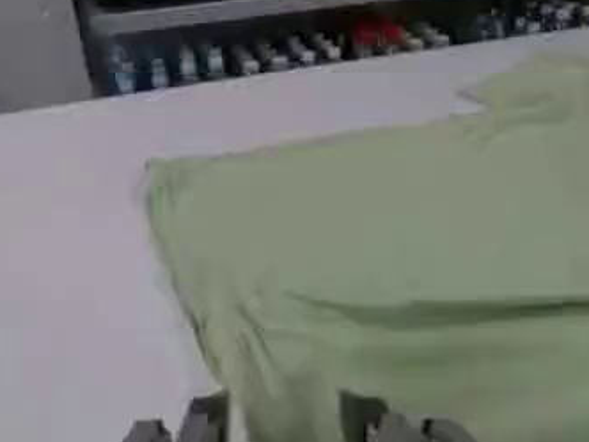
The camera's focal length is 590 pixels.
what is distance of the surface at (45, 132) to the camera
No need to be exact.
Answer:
57 centimeters
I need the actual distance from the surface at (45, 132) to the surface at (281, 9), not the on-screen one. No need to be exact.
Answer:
92 centimeters
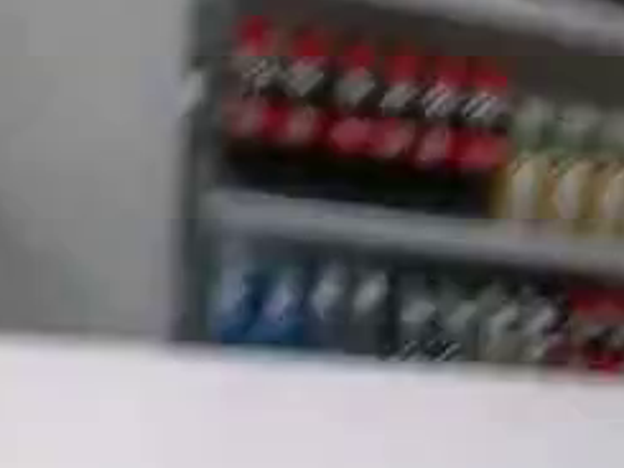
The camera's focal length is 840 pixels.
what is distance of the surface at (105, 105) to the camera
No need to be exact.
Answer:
183 centimeters
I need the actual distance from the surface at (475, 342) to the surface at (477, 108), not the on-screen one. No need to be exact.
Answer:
38 centimeters
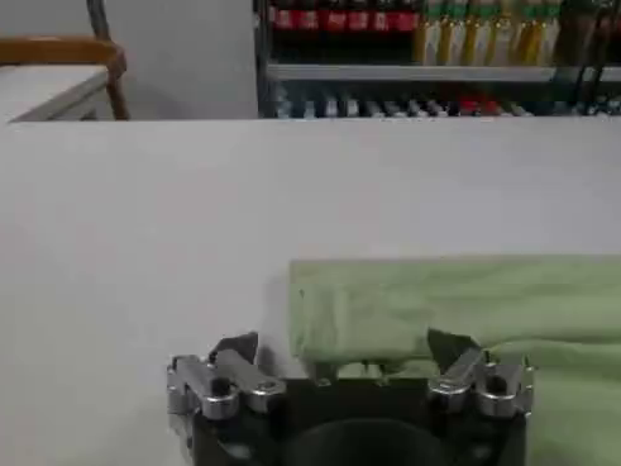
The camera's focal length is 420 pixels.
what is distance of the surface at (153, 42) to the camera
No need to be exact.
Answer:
169 centimeters
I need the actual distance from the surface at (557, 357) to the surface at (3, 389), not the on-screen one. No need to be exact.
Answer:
29 centimeters
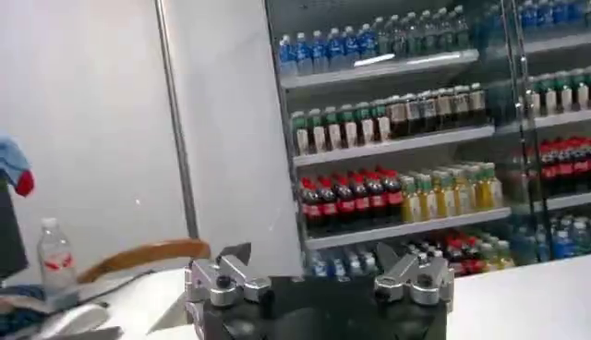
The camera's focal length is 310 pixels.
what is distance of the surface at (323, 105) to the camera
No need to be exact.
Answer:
160 centimeters
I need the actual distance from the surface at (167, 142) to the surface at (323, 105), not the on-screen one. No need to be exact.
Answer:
97 centimeters
